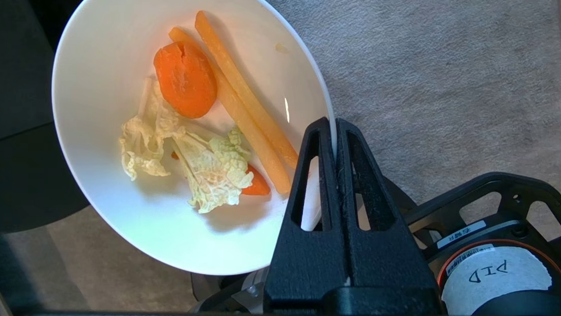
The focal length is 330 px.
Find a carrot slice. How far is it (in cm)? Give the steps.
Position in the image: (184, 71)
Endpoints: (173, 43), (199, 117)
Size in the image = √((199 - 173)² + (117 - 43)²) = 78 px
Real size ≈ 3.5 cm
Depth = focal length · real size / size in the image = 330 · 3.5 / 78 = 14.8 cm
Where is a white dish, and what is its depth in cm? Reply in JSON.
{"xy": [217, 242], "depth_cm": 15.7}
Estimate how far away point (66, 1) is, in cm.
34.9
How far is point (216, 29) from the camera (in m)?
0.147
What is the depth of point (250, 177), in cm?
15.9
